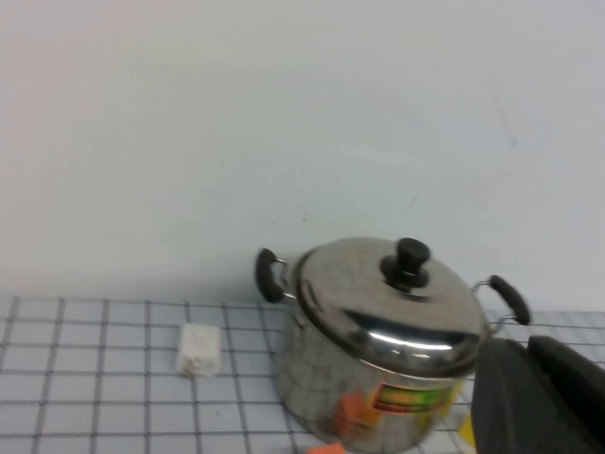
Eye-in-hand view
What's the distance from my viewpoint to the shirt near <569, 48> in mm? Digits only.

Not visible.

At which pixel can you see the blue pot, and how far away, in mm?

No blue pot in this image.

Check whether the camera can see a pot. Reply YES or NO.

YES.

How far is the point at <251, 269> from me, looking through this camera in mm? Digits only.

748

